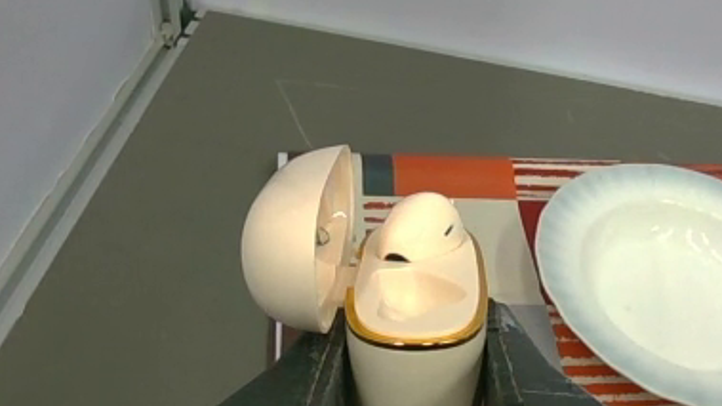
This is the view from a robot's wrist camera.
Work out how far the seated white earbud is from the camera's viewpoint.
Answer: 5.4in
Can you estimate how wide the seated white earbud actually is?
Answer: 0.6in
